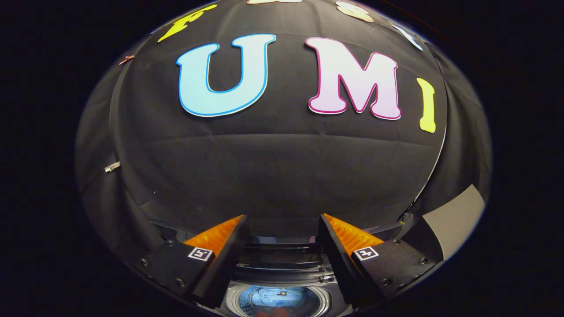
Input: The square printed marker tag at (201,254) — depth? Roughly is fine.
Output: Approx. 6 cm.
Input: The black cloth booth wall at (282,176) — depth? Roughly is fine.
Output: Approx. 46 cm.
Input: The spot at (346,87) — depth? Roughly is fine.
Output: Approx. 34 cm.
Input: The spot at (218,93) — depth? Roughly is fine.
Output: Approx. 32 cm.
Input: The spot at (341,95) — depth? Roughly is fine.
Output: Approx. 35 cm.
Input: The spot at (287,74) — depth? Roughly is fine.
Output: Approx. 32 cm.
Input: Which object has the greater depth, the spot at (304,75) or the spot at (299,166)?
Output: The spot at (299,166).
